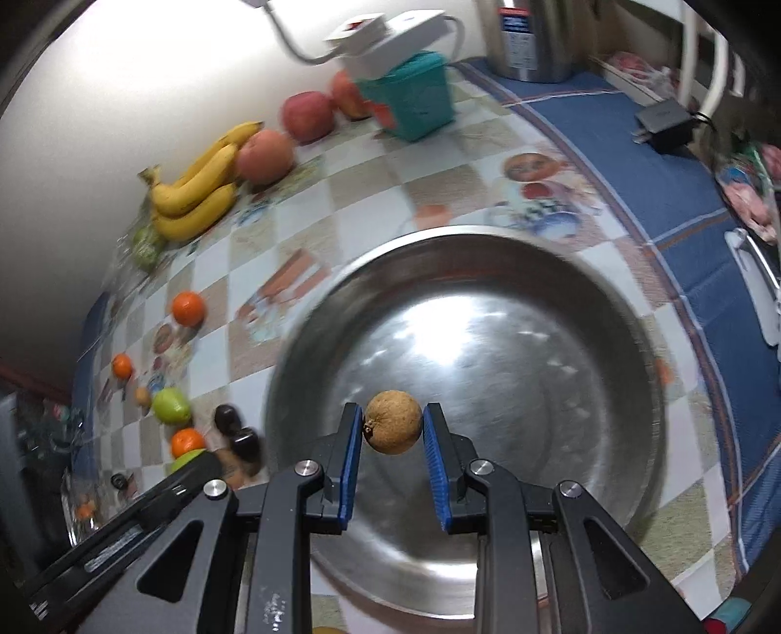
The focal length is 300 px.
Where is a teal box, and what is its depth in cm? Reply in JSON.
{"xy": [410, 100], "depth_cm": 21.7}
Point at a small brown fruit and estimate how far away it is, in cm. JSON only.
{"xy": [394, 417], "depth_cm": 11.7}
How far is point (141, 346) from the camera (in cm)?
31.8
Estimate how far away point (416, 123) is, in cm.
24.3
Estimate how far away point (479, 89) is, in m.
0.271
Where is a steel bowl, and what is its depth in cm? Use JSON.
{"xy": [535, 360], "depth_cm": 16.5}
